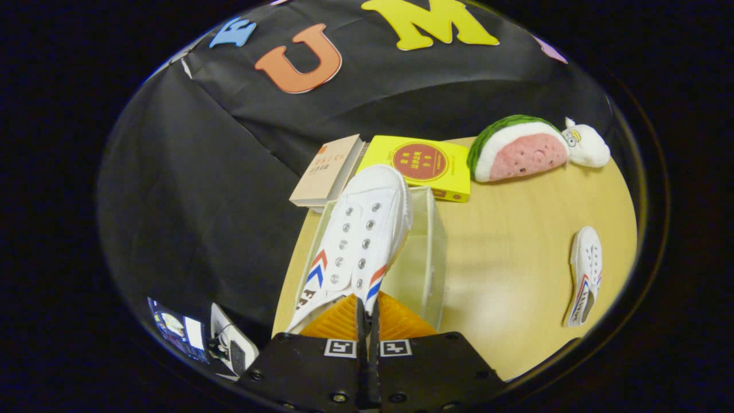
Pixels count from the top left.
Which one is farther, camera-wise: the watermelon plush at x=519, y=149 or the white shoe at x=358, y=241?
the watermelon plush

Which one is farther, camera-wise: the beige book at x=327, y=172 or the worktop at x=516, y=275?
the beige book

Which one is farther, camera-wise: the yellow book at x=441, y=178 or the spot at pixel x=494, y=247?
the yellow book at x=441, y=178

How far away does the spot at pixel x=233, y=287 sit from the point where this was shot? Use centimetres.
62.7 centimetres

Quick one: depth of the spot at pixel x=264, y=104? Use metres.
0.494 metres

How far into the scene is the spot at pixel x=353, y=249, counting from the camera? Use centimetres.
14.7 centimetres

